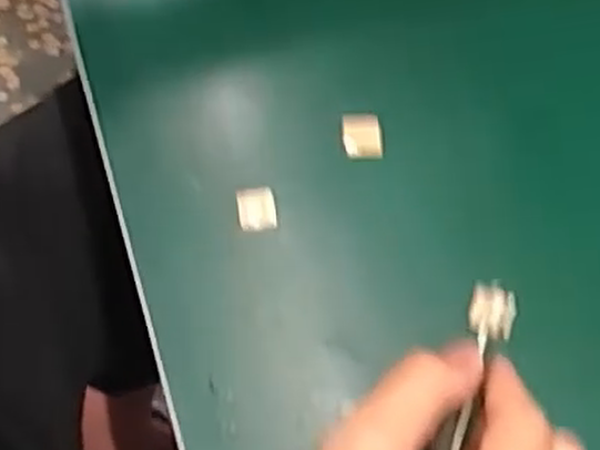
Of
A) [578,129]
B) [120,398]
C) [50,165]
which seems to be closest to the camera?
[578,129]

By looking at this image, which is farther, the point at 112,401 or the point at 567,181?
the point at 112,401

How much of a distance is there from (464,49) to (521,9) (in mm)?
38

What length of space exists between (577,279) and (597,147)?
0.237ft

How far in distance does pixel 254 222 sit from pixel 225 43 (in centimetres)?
18.2

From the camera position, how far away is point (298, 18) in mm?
507

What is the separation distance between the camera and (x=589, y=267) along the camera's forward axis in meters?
0.489

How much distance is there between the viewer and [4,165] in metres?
0.569

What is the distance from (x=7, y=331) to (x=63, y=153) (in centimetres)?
12.6

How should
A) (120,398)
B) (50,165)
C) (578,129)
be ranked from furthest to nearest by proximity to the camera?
(120,398), (50,165), (578,129)

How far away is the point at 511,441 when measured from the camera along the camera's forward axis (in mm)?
281

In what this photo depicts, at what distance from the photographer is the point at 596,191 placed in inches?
19.03

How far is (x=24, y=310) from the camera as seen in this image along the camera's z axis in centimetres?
50.5

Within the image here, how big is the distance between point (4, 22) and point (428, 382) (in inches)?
47.73

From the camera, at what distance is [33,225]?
540mm

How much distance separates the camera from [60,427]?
1.692 ft

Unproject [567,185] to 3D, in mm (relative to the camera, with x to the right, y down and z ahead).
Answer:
(144, -22, 489)

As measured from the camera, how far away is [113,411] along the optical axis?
2.507 ft

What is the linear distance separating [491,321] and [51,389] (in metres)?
0.278

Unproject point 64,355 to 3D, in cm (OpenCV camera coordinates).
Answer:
(-14.0, 7.8, 51.3)

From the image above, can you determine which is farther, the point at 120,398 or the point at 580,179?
the point at 120,398

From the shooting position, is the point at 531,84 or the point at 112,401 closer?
the point at 531,84

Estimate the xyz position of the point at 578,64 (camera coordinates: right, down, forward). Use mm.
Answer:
(144, -83, 468)
